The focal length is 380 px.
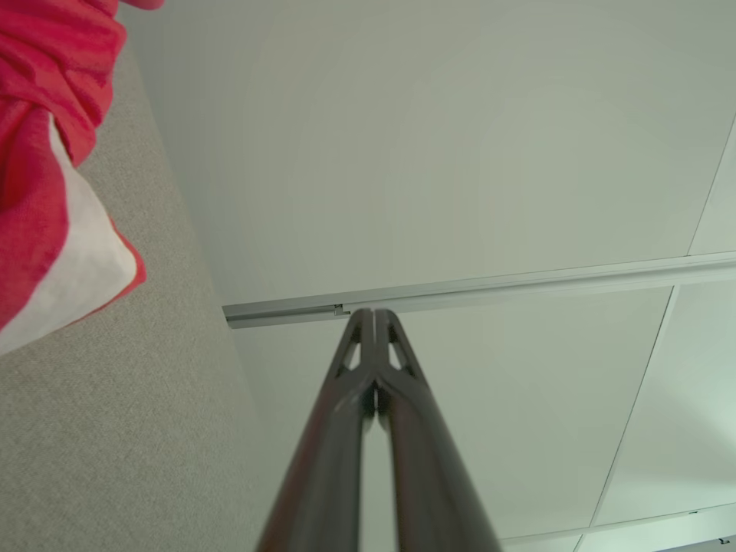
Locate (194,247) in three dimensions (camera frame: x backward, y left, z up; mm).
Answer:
(-391, 178, 29)

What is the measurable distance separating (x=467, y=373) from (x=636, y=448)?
0.68m

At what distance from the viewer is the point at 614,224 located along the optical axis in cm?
73.3

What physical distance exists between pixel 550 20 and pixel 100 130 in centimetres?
62.6

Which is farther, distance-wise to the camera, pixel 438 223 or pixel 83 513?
pixel 438 223

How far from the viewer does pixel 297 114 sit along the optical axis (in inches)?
23.64

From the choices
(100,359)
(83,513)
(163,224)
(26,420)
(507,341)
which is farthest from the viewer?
(507,341)

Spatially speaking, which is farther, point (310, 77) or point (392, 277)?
point (392, 277)

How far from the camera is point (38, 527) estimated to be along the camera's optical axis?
0.16 m

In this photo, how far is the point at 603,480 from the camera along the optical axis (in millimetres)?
1125

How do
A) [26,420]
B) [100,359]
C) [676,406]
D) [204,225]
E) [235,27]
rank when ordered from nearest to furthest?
[26,420]
[100,359]
[235,27]
[204,225]
[676,406]

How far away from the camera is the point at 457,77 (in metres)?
0.59

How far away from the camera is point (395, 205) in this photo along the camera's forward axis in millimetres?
683

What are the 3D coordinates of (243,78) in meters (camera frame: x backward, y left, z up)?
(-0.571, 0.185, 0.294)

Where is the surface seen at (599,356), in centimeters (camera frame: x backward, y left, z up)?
(-88.5, -57.3, -20.0)

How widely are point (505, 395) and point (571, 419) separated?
23.9cm

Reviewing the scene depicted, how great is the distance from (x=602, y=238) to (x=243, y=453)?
758 mm

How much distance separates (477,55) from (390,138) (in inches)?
7.08

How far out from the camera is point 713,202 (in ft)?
2.27

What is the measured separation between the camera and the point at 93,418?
19.9 cm

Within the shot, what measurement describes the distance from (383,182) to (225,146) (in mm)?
264

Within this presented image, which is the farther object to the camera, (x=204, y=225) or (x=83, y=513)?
(x=204, y=225)

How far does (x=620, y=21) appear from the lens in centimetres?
56.6
